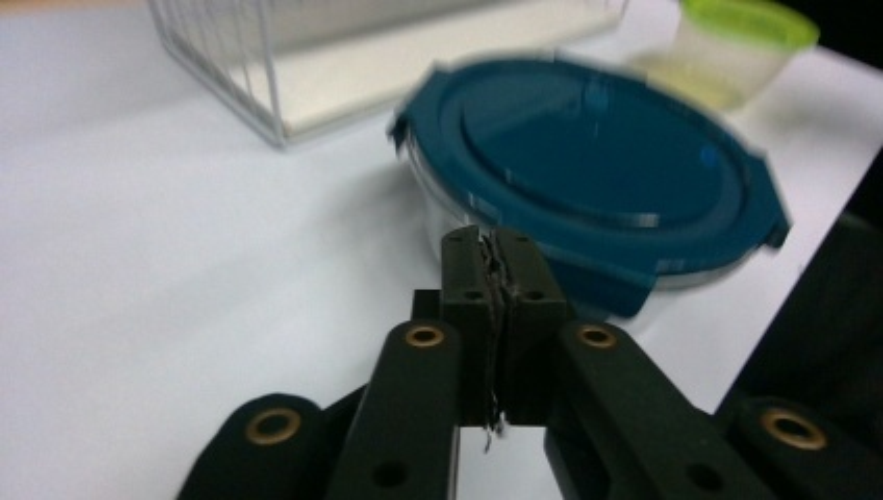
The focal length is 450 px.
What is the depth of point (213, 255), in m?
0.205
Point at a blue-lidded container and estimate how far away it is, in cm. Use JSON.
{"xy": [559, 153], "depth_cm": 17.4}
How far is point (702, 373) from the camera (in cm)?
19.2
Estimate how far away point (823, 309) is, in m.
0.335
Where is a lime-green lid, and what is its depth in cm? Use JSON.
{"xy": [759, 21], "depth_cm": 36.5}
